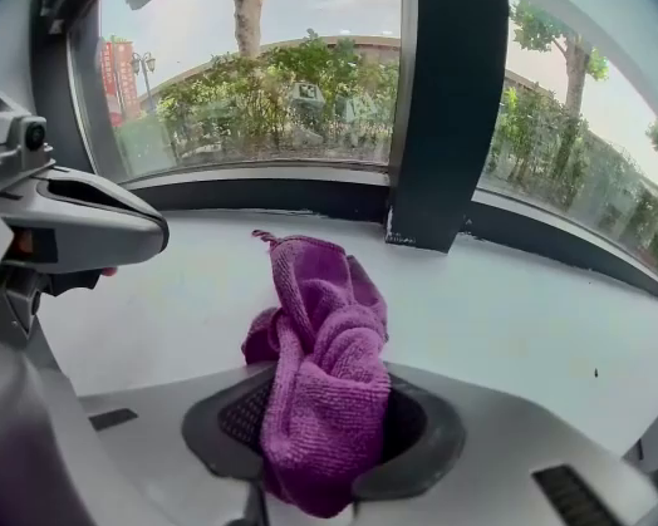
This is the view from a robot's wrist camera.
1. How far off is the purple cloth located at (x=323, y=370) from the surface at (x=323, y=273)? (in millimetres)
58 mm.
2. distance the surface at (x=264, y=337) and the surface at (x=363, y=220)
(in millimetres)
190 mm.
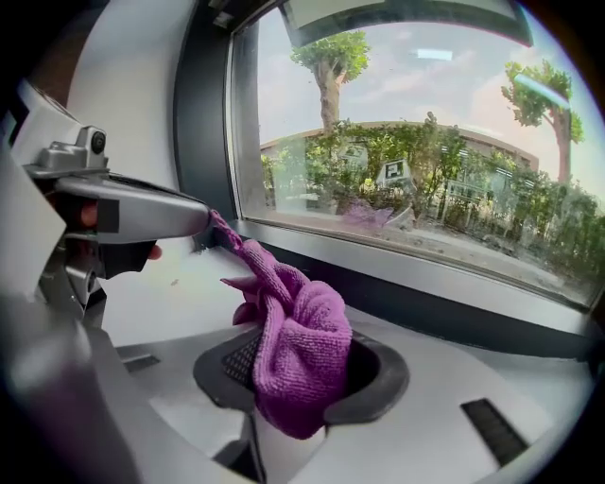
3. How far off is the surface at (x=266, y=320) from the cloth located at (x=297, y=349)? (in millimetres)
30 mm.
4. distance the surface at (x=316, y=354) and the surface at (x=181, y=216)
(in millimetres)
110 mm.
